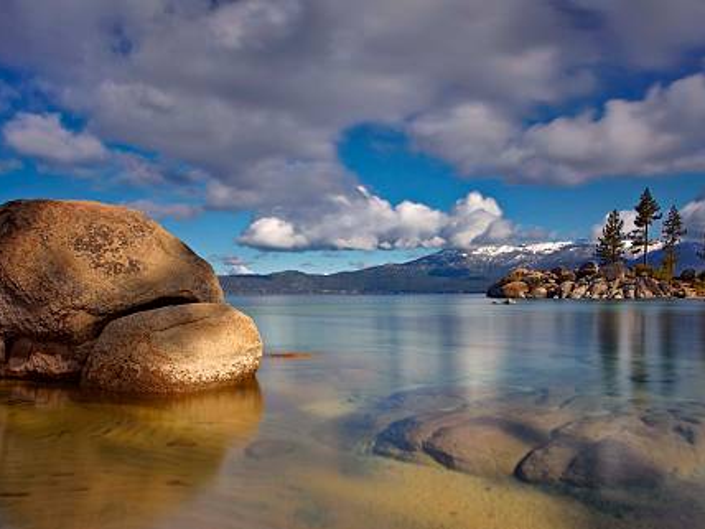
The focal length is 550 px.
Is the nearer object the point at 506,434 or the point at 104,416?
the point at 506,434

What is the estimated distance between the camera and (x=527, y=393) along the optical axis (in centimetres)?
1227

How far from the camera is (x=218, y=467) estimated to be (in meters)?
7.30

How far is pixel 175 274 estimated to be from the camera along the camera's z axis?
1420 cm

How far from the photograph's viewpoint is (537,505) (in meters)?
5.75

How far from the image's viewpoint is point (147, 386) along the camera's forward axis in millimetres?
11670

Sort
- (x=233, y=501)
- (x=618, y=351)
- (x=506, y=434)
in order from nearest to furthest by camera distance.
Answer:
1. (x=233, y=501)
2. (x=506, y=434)
3. (x=618, y=351)

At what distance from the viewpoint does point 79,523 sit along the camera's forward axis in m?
5.49

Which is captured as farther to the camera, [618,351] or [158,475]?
[618,351]

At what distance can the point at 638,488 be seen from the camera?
613cm

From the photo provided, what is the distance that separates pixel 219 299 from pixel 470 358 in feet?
29.8

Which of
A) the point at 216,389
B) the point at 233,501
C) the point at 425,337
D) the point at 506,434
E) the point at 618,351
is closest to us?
the point at 233,501

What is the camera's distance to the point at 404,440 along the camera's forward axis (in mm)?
8371

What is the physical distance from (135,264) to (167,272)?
2.53 ft

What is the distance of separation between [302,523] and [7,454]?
16.9 ft

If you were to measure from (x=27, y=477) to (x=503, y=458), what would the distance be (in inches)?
238

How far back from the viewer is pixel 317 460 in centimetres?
752

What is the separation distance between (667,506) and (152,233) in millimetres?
12880

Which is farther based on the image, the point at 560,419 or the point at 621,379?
the point at 621,379

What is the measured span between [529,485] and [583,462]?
1130mm

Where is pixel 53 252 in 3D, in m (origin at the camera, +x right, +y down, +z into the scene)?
(-7.13, -0.27, 13.27)

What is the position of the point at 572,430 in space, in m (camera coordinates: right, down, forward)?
(3.45, 2.61, 8.49)

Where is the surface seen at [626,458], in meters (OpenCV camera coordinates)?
(3.61, 2.56, 7.11)
